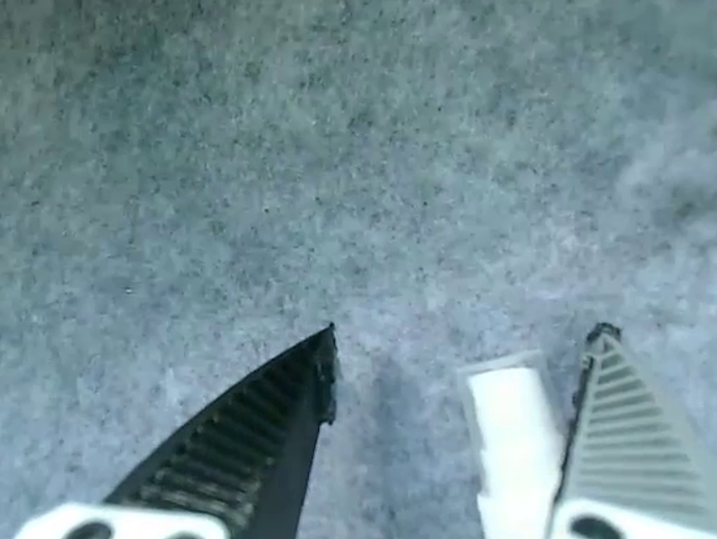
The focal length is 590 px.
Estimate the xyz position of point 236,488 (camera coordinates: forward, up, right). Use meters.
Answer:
(0.088, -0.033, -0.018)

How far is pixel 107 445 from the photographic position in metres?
0.17

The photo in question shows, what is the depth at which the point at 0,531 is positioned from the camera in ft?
0.58

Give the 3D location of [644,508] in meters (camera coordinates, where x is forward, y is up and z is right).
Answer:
(0.078, -0.031, 0.037)

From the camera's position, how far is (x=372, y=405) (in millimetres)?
141

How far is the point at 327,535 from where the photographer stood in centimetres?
14.4

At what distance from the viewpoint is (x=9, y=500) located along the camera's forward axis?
175 mm

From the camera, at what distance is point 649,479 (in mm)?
83

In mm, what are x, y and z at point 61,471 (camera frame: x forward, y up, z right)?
(170, -58, -85)

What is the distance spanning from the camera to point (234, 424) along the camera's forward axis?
0.328 ft

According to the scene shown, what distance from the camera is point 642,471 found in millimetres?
84

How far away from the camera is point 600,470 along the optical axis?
3.36 inches

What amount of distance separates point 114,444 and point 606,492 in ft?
0.43
